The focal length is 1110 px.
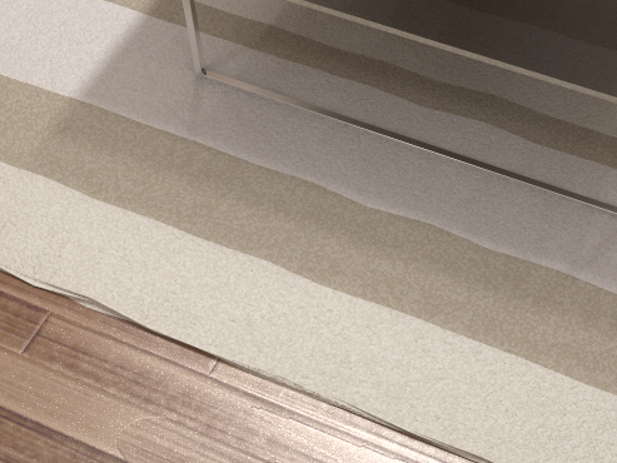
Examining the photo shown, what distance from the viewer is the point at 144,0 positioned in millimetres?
2219

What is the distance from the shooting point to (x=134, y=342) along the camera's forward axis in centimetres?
177

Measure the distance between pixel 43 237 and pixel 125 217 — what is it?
139mm

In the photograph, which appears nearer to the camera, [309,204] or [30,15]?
[309,204]

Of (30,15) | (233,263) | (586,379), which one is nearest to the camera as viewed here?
(586,379)

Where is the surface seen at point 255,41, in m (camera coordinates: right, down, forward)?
(-0.10, -0.37, 2.14)

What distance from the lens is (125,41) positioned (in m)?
2.15

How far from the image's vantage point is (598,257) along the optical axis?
1819 millimetres

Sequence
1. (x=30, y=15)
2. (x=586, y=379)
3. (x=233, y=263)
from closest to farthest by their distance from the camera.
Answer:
(x=586, y=379), (x=233, y=263), (x=30, y=15)

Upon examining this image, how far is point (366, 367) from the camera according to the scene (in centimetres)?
172

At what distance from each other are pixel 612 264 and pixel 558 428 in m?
0.32

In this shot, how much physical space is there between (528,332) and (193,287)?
54 cm

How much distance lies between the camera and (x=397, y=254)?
6.03 feet

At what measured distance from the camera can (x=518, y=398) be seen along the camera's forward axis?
1.68 meters

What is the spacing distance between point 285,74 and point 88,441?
2.57 ft

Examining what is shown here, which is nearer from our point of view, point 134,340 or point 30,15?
point 134,340

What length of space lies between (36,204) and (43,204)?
0.01m

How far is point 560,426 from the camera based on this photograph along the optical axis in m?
1.65

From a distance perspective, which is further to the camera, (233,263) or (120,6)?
(120,6)

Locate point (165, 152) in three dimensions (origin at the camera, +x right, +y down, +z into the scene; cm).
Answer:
(-25, -14, 199)

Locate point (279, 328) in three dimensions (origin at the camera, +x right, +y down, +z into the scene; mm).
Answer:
(-45, 153, 1768)

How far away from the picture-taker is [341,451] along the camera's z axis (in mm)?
1652

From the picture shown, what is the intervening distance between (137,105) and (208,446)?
2.27 feet
